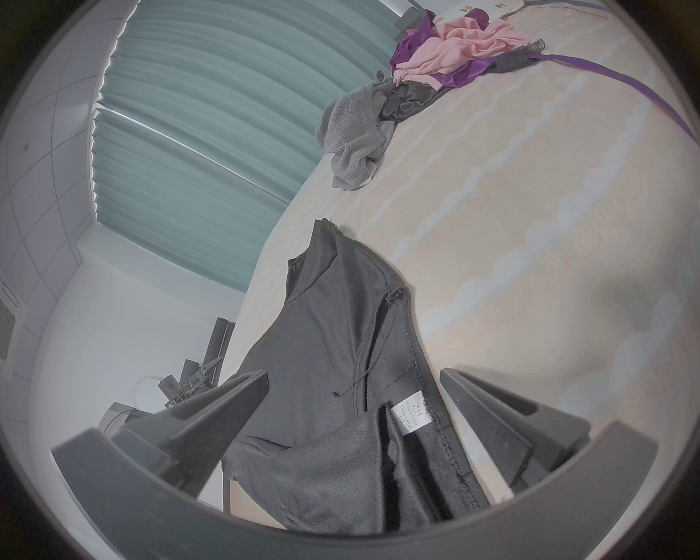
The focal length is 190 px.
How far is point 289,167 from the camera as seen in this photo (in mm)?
1392

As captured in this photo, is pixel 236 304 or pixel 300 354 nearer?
pixel 300 354

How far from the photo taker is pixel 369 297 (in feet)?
0.549

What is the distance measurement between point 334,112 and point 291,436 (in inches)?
19.55

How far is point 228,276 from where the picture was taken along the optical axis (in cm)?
233.8

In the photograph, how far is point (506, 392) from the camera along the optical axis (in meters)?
0.054

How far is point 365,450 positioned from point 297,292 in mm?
242

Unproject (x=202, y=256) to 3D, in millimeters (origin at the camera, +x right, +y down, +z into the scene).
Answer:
(-1862, -305, 2026)

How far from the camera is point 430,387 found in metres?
0.096

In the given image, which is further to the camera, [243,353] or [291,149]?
[291,149]

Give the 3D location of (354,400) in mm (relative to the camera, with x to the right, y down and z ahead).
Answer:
(4, 94, 134)

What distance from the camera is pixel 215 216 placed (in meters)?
1.664

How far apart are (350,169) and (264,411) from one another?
0.401 meters

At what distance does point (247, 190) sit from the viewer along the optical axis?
1513mm

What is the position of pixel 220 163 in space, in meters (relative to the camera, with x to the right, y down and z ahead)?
(-1.117, -1.010, 1.283)

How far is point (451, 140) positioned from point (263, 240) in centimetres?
209.9

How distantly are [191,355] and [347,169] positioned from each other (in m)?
2.537

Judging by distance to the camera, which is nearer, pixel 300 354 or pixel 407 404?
pixel 407 404

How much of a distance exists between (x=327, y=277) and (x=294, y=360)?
118mm

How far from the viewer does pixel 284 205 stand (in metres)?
1.647

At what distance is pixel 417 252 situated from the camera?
151 mm

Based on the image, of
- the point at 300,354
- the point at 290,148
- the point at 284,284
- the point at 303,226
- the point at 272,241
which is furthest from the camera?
the point at 290,148

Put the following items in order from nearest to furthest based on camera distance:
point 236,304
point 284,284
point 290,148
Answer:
point 284,284, point 290,148, point 236,304
